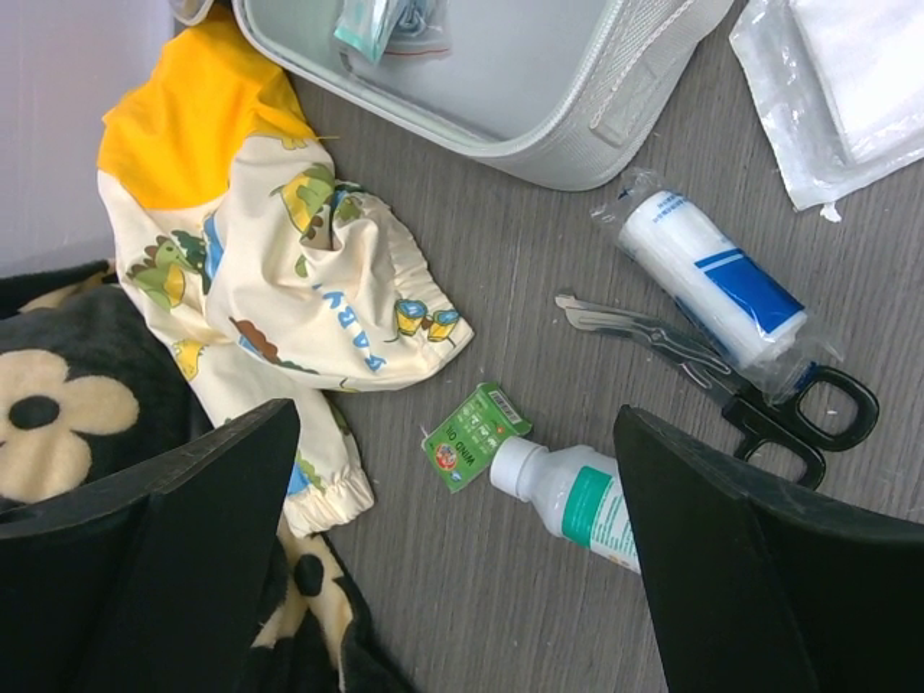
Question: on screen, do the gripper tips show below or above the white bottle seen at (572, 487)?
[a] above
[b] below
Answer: a

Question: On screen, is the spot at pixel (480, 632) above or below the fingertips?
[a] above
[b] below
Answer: b

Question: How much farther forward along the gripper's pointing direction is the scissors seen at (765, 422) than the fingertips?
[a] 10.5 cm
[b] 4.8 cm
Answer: b

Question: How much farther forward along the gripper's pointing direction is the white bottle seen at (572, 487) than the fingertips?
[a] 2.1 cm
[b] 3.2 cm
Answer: b

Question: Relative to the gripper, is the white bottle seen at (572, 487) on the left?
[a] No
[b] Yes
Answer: a

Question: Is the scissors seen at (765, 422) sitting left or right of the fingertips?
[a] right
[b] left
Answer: a

